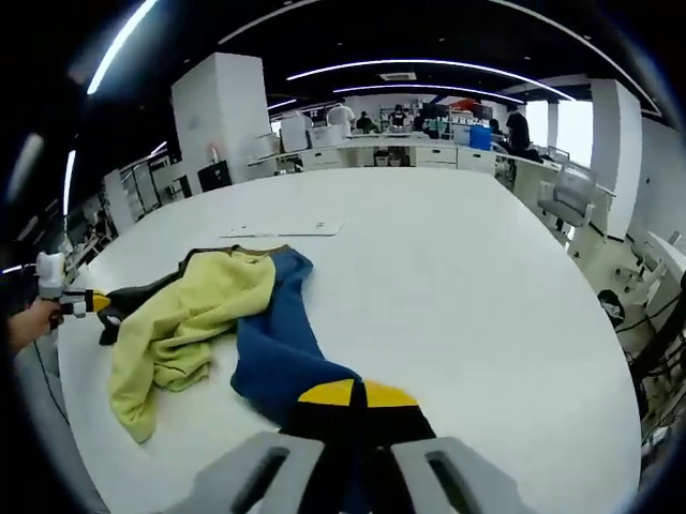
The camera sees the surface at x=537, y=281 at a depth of 23.7 centimetres.
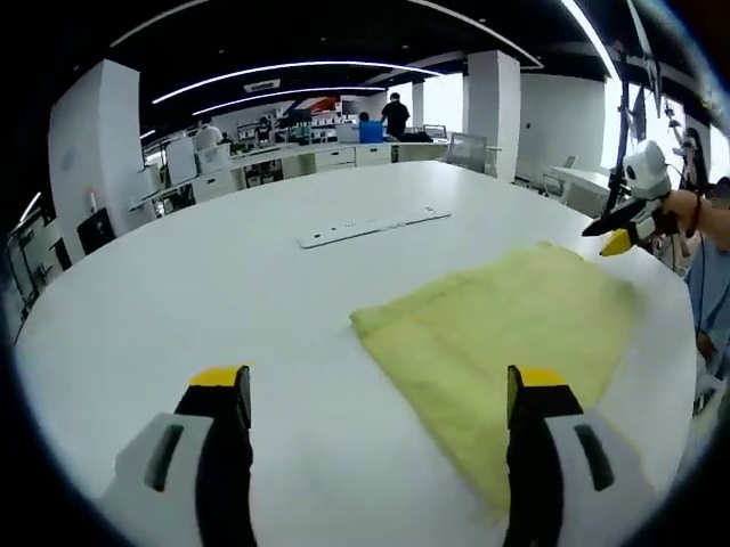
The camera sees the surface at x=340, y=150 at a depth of 210.2 centimetres.
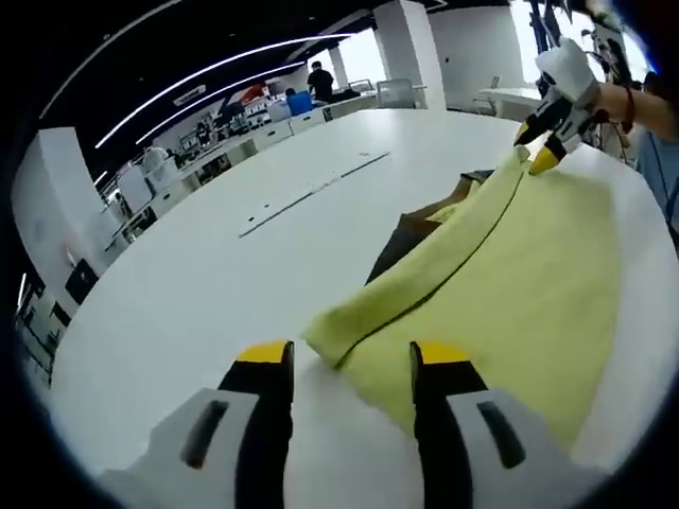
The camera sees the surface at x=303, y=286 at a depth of 19.2 centimetres.
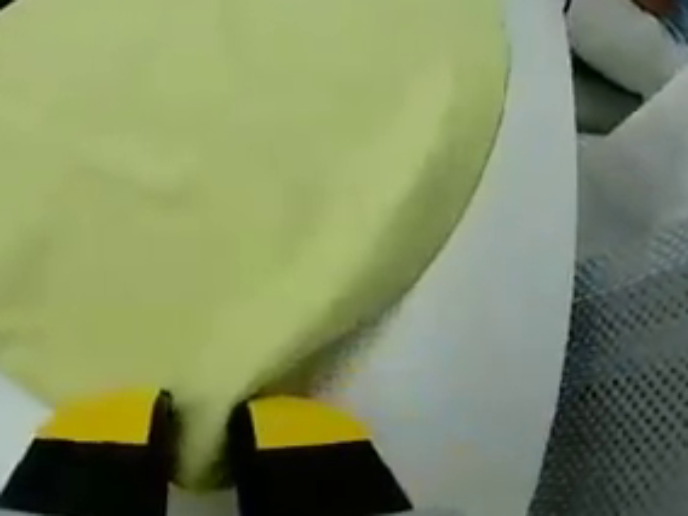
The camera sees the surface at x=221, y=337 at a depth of 13.4 centimetres.
